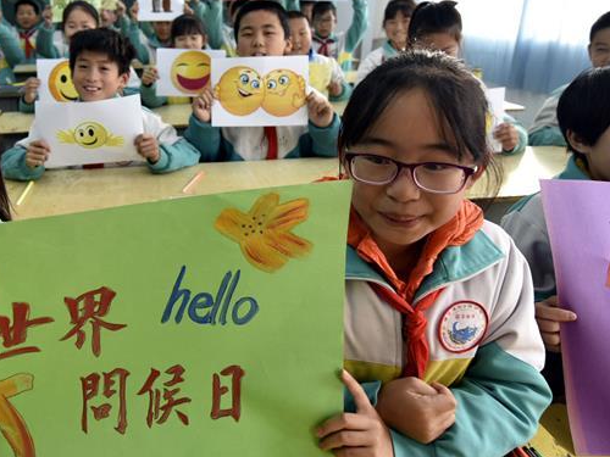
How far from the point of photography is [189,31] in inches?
141

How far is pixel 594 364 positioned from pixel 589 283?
0.12 meters

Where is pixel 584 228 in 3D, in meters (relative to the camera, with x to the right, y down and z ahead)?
(0.42, 0.00, 0.84)

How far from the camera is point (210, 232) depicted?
2.03 feet

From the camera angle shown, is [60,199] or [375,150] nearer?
[375,150]

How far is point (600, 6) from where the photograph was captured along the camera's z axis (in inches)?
150

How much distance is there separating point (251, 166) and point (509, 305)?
151 centimetres

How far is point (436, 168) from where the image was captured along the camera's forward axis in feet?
2.63

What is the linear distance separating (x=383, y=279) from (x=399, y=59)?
367 mm

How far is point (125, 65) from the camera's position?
227 centimetres

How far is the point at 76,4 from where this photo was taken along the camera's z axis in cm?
392

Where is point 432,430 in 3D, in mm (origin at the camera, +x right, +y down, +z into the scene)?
(163, 259, 717)

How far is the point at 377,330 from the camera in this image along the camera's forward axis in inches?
33.5

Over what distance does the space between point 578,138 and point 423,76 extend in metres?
0.67

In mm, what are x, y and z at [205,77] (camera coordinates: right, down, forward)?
(-497, -758, 2695)

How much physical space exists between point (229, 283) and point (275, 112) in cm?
152

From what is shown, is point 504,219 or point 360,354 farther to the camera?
point 504,219

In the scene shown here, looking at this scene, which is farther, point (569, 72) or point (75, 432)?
point (569, 72)

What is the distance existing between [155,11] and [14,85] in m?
1.25

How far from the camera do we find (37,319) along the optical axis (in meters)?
0.62

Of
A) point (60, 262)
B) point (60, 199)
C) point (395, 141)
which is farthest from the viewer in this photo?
point (60, 199)

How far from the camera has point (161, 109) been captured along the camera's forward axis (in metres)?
3.45

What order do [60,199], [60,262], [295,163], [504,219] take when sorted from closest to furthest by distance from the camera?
[60,262], [504,219], [60,199], [295,163]
